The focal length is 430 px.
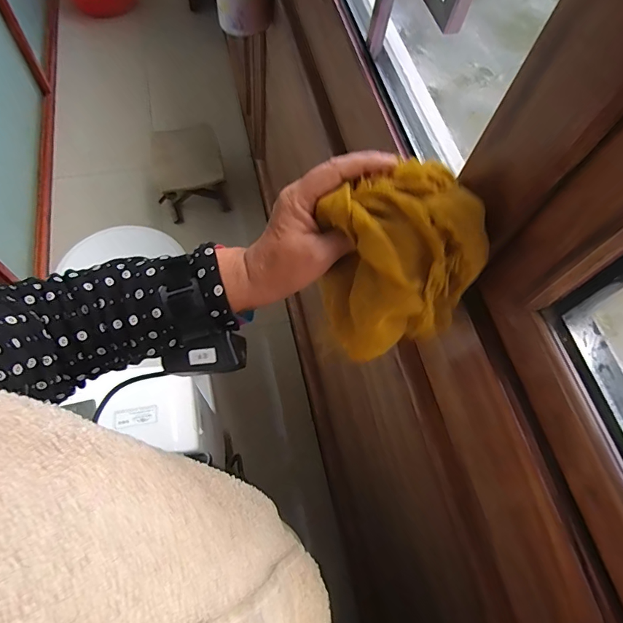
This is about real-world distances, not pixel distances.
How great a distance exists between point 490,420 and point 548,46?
0.307 m

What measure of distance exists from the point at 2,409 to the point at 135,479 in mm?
87

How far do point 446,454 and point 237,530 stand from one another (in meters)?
0.298

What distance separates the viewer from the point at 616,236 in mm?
261

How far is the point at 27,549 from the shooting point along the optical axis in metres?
0.171

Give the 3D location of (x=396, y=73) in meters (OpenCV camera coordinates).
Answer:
(0.098, -0.278, 0.503)

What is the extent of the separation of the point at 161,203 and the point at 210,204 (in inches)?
8.75

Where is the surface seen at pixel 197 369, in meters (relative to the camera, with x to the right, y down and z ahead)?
(-0.098, 0.049, 0.363)

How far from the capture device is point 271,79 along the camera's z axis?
127.5 cm

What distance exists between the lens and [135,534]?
0.221 meters

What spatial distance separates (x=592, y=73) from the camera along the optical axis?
23.8 cm

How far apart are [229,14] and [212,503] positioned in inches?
43.95

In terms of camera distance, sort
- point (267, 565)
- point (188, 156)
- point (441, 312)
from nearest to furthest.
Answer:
point (267, 565) → point (441, 312) → point (188, 156)

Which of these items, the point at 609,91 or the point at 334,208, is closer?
the point at 609,91

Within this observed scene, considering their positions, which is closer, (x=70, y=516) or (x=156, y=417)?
(x=70, y=516)

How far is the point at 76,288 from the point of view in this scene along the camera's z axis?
339mm

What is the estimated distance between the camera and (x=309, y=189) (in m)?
0.322

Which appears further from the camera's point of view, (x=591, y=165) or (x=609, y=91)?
(x=591, y=165)

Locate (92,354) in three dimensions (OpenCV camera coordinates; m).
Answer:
(-0.179, 0.034, 0.342)

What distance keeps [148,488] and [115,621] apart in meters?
0.082

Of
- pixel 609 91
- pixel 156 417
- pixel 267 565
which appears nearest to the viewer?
pixel 609 91

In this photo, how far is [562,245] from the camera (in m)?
0.300

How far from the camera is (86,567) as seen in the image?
186mm
